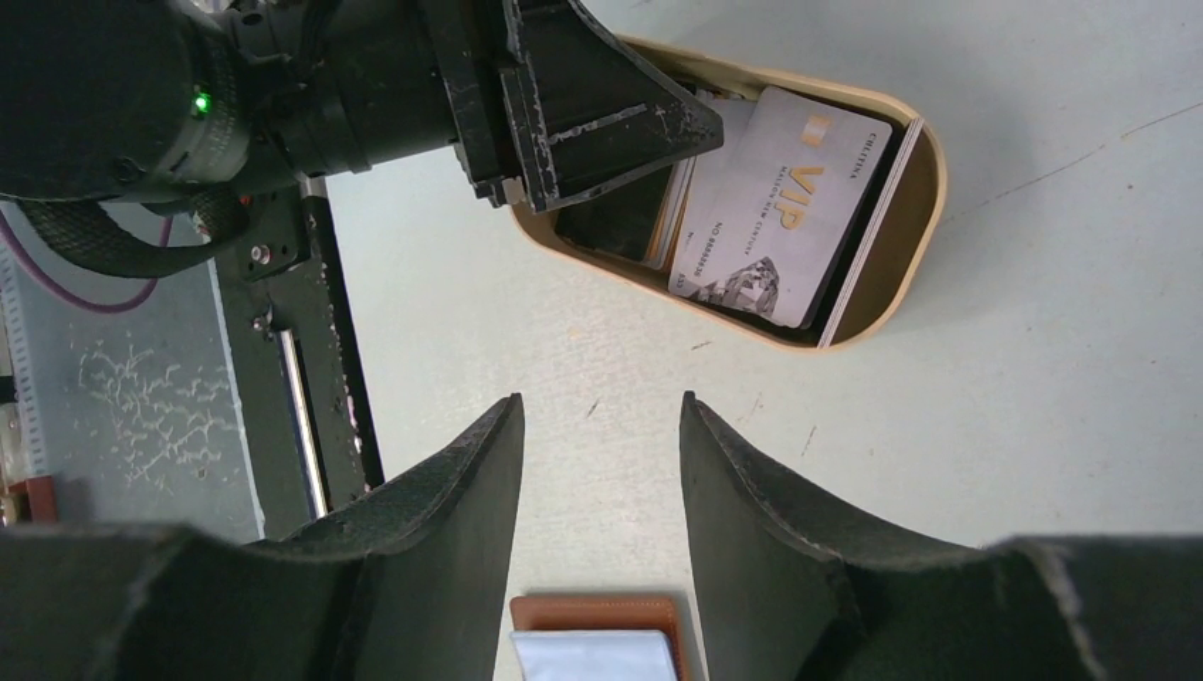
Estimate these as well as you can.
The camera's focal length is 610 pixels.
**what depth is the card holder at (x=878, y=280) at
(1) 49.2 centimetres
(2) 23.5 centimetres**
(2) 23.5 centimetres

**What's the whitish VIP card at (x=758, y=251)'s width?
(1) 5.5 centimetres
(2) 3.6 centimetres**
(1) 5.5 centimetres

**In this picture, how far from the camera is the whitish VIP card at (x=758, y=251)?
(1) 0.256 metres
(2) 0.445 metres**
(1) 0.256 metres

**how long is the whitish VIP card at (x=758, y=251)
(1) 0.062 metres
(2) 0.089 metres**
(2) 0.089 metres

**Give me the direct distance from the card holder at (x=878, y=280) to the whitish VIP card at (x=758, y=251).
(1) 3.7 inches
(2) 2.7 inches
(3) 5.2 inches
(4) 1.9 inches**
(4) 1.9 inches

